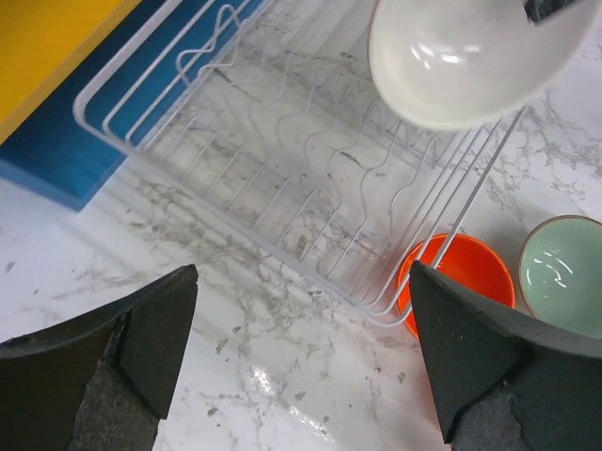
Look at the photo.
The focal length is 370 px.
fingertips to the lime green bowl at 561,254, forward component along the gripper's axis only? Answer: 0.136 metres ahead.
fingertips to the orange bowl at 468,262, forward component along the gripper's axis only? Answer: 0.123 metres ahead.
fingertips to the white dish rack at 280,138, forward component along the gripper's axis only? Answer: 0.259 metres ahead.
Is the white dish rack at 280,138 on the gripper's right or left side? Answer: Left, I think.
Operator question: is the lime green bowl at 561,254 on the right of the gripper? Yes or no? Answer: Yes
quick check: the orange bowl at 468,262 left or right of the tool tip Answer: The orange bowl at 468,262? right.
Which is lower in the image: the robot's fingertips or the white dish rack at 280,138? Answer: In the image, the robot's fingertips appear lower than the white dish rack at 280,138.
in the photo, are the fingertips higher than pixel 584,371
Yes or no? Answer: Yes.
